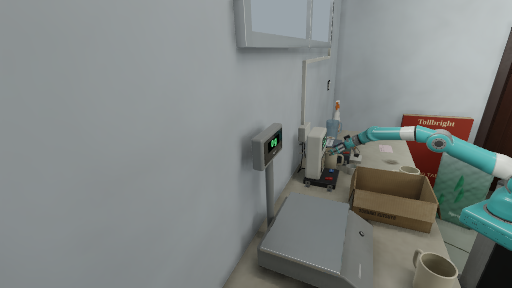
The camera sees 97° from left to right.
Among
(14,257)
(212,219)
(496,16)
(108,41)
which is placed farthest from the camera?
(496,16)

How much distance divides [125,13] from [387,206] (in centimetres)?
95.2

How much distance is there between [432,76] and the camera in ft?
7.064

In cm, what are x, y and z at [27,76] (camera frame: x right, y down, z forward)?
(-23.8, -7.0, 23.6)

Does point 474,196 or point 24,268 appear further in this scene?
point 474,196

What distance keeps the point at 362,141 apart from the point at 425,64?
5.293ft

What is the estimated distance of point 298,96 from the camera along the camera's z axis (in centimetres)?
121.0

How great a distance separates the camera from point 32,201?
0.252 m

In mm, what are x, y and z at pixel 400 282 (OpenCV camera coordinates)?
(424, 407, 665)

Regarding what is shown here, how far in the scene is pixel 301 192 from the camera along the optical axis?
1.114 metres

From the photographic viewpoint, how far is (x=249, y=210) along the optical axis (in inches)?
31.43

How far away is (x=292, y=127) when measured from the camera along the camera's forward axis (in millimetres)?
1175

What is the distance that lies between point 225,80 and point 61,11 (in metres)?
0.343

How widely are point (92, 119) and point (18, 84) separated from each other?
3.06 inches

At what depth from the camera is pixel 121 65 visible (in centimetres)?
32.4

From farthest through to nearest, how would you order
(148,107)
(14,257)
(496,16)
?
(496,16) → (148,107) → (14,257)

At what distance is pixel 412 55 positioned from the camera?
2161mm

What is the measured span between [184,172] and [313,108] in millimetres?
1310

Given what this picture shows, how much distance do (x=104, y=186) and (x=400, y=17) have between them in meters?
2.664

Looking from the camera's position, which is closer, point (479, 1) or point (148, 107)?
point (148, 107)

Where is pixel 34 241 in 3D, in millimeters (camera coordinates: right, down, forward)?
(-252, 111, 257)

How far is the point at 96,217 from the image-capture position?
317 mm

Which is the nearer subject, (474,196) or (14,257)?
(14,257)
